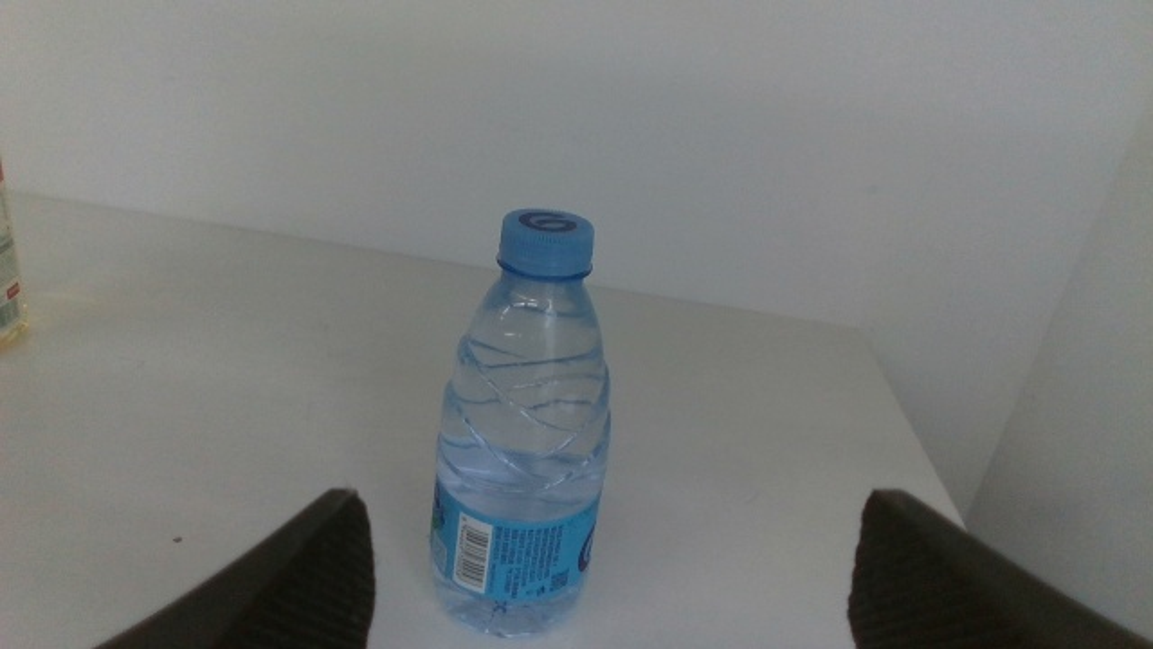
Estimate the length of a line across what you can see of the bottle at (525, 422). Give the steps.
Actual size ~ 6.2 cm
Edge pixels: (441, 412), (609, 433)
Size in pixels = sqrt((609 - 441)**2 + (433 - 412)**2) = 169 px
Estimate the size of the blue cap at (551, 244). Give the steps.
Actual size ~ 3.0 cm
Edge pixels: (502, 238), (591, 249)
Size in pixels = sqrt((591 - 502)**2 + (249 - 238)**2) = 90 px
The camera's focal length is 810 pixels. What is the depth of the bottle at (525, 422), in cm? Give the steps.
Depth = focal length * actual size / size in pixels = 810 * 6.2 / 169 = 29.7 cm
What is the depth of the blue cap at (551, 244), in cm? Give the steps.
Depth = focal length * actual size / size in pixels = 810 * 3.0 / 90 = 27.0 cm
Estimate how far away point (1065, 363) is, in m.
0.62
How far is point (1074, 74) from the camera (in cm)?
57.0
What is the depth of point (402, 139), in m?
0.63
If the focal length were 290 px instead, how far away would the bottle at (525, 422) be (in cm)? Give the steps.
Depth = focal length * actual size / size in pixels = 290 * 6.2 / 169 = 10.6 cm
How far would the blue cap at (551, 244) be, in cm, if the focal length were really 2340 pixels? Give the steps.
Depth = focal length * actual size / size in pixels = 2340 * 3.0 / 90 = 78.0 cm
